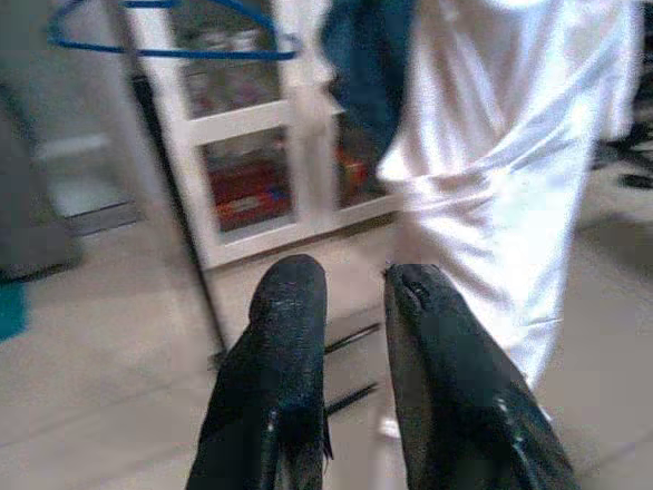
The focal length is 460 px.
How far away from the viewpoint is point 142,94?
0.531m

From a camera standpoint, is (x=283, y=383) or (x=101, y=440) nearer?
(x=283, y=383)

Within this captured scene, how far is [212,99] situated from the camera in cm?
102.1

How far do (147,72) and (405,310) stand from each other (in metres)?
0.550

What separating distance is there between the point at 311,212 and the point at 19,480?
2.836 feet

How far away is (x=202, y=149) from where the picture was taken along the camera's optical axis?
3.481 feet

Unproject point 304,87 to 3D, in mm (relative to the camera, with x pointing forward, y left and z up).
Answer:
(1039, 50, 364)

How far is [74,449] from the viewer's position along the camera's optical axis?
0.892 metres

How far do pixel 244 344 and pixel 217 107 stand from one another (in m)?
1.044

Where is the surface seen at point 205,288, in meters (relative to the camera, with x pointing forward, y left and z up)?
(0.716, 0.193, -0.070)

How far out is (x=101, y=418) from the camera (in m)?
0.937

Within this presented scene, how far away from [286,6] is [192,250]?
0.591 m

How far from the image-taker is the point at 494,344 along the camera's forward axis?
2.75 inches

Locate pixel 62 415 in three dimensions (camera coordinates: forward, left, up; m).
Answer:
(0.944, 0.562, -0.365)

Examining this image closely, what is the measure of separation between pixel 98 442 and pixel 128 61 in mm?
763

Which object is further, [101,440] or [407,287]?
[101,440]

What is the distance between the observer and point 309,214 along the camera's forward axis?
123.8 centimetres

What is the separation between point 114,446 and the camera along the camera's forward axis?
0.894 meters

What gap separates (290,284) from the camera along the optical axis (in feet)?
0.264
